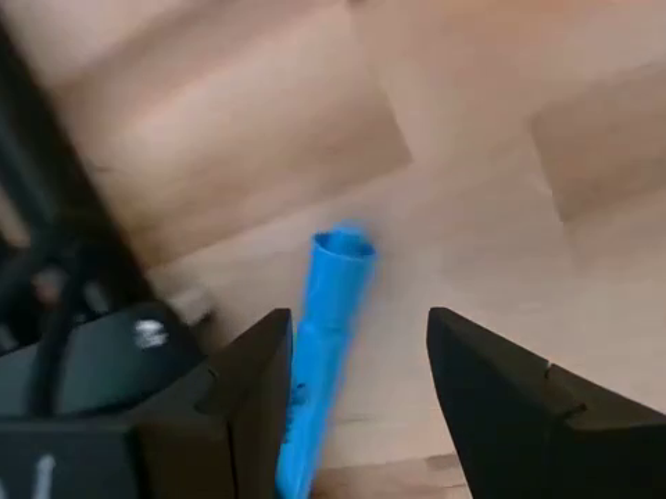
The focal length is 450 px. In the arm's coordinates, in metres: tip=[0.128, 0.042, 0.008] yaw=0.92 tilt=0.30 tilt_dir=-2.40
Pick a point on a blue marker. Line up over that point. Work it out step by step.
Blue marker: pixel (328, 333)
Spot straight below the gripper: (384, 290)
Offset right in the picture ≈ -0.013 m
Offset up in the picture ≈ -0.010 m
Picture right, in the arm's axes = (cos(yaw), sin(yaw)) = (cos(0.92), sin(0.92)) = (0.606, 0.796)
Picture up, in the arm's axes = (-sin(yaw), cos(yaw)) = (-0.796, 0.606)
Move = offset right × picture right + offset up × picture up = -0.013 × (0.606, 0.796) + (-0.010) × (-0.796, 0.606) = (0.000, -0.016) m
New position = tip + move = (0.128, 0.042) + (0.000, -0.016) = (0.128, 0.026) m
Distance to move = √(0.000² + (-0.016)²) = 0.016 m
Lined up before the move (within 0.02 m)? 0.016 < 0.02, so yes
